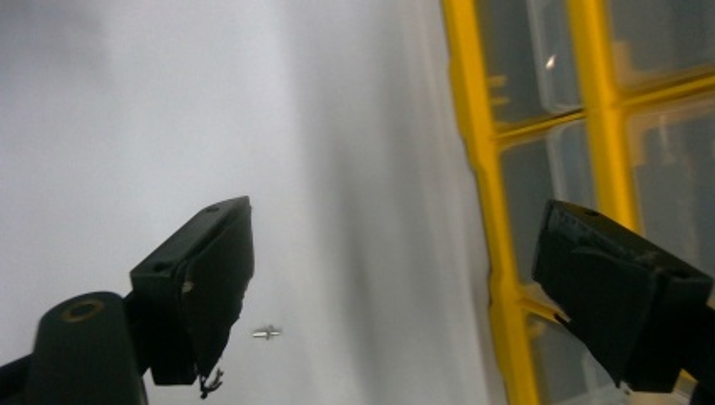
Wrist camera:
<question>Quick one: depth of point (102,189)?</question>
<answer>228 mm</answer>
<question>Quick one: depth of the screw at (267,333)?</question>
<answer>253 mm</answer>
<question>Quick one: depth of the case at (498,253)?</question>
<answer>270 mm</answer>
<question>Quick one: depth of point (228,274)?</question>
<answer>84 mm</answer>
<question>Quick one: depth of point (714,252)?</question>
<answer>144 mm</answer>
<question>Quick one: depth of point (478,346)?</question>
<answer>289 mm</answer>
